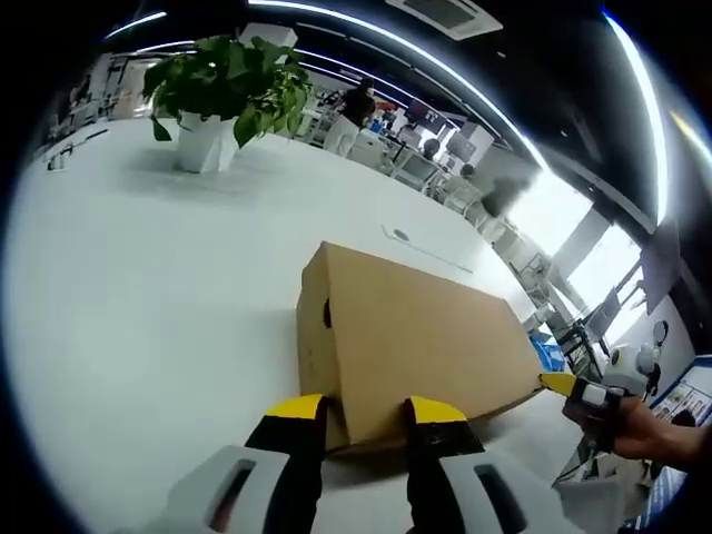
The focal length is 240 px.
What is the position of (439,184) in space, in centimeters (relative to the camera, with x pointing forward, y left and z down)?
(292.9, -102.0, -147.8)

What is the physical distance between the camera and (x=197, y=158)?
311mm

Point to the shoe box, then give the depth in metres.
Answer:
[417,339], 0.148 metres

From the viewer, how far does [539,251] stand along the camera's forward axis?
3530 millimetres

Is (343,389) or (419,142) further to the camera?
(419,142)

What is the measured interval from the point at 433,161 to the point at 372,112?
909 millimetres

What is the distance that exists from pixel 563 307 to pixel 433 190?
225.3 centimetres

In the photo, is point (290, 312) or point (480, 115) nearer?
point (290, 312)

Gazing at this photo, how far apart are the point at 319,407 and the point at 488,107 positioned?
526.1 cm

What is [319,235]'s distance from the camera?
37.3cm

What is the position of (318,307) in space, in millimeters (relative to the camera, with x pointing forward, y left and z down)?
(157, 33, 12)

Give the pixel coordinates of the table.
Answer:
[134,289]

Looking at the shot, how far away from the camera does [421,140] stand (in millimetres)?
2706

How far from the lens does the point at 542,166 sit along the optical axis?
134.94 inches

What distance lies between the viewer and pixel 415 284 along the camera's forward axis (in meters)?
0.184

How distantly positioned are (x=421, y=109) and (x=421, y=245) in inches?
116.77

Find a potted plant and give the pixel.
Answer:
[217, 95]

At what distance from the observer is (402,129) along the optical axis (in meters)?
2.684

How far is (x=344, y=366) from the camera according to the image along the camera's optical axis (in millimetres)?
115

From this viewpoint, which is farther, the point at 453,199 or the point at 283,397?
the point at 453,199
